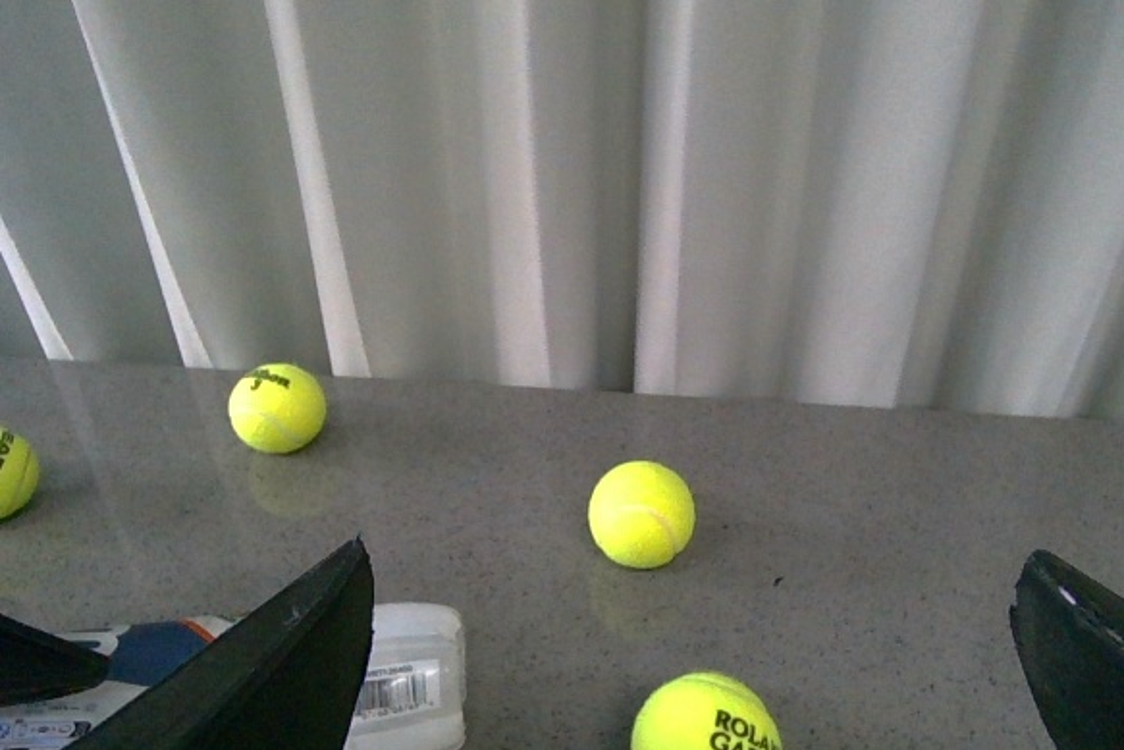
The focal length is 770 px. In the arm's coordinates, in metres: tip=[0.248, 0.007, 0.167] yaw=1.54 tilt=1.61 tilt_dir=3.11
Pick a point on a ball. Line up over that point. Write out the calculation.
Ball: pixel (704, 743)
Going straight down, the gripper lands: below the image
Error right in the image ~ 0.023 m
Error up in the image ~ 0.136 m
Image right, in the arm's axes = (cos(yaw), sin(yaw)) = (cos(1.54), sin(1.54)) = (0.031, 1.000)
Image up, in the arm's axes = (-sin(yaw), cos(yaw)) = (-1.000, 0.031)
Move = error right * image right + error up * image up = 0.023 * (0.031, 1.000) + 0.136 * (-1.000, 0.031) = (-0.135, 0.027) m
New position = tip + move = (0.248, 0.007) + (-0.135, 0.027) = (0.113, 0.034) m
Length of the move = sqrt((-0.135)**2 + 0.027**2) = 0.138 m
Lined up before the move (within 0.02 m)? 0.138 >= 0.02, so no
